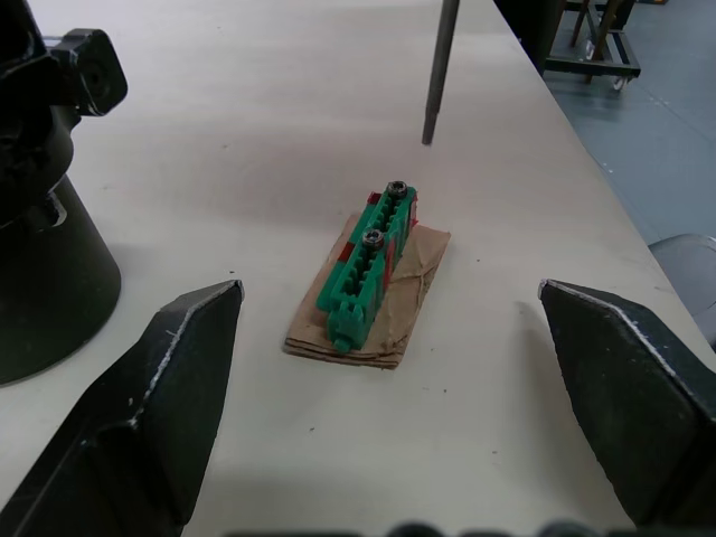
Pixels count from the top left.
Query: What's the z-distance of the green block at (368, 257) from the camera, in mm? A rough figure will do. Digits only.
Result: 107
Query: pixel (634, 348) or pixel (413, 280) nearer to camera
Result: pixel (634, 348)
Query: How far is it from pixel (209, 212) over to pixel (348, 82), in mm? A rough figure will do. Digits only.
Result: 102
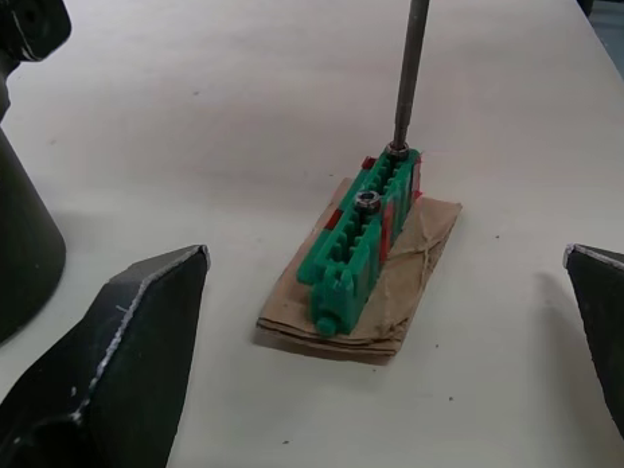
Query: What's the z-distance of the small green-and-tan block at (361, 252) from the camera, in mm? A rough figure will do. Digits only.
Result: 96
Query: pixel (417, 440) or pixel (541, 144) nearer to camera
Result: pixel (417, 440)
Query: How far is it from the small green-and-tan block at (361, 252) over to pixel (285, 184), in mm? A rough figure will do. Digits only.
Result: 44
